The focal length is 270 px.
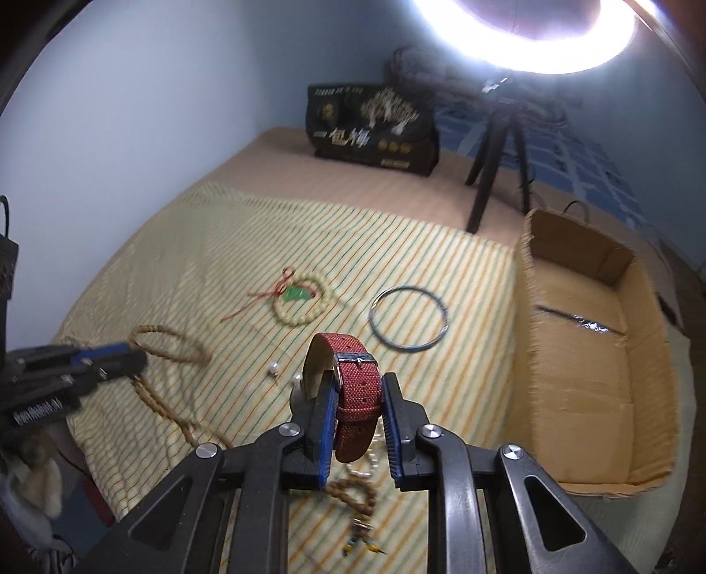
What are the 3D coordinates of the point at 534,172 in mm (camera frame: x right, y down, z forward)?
(385, -289, 438)

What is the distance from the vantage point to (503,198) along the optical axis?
356 millimetres

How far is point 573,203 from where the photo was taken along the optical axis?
1.146 feet

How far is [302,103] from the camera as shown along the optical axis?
61.1 centimetres

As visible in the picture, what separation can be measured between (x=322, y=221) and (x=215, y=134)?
1.361ft

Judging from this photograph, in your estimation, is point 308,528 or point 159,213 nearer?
point 308,528

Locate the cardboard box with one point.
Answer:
(591, 353)

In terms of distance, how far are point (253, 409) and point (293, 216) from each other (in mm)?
250

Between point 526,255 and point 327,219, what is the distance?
239 mm

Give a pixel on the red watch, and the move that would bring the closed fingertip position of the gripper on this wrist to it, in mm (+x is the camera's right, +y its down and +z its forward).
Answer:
(357, 384), offset (0, -6, -24)

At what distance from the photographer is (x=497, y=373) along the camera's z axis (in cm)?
19.8

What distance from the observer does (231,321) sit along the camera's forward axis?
253mm

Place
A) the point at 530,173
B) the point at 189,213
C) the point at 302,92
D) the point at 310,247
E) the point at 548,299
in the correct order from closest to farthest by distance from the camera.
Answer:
the point at 548,299
the point at 310,247
the point at 189,213
the point at 530,173
the point at 302,92

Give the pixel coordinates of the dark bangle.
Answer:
(409,317)

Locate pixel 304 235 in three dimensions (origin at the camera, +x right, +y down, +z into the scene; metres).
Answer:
(-0.061, -0.087, 0.318)

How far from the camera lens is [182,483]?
50 millimetres

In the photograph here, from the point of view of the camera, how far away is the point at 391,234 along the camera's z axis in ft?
1.002

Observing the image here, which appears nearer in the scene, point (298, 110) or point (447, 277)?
point (447, 277)

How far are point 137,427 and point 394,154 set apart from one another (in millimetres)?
504

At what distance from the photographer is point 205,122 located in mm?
426

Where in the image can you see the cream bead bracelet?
(302, 303)
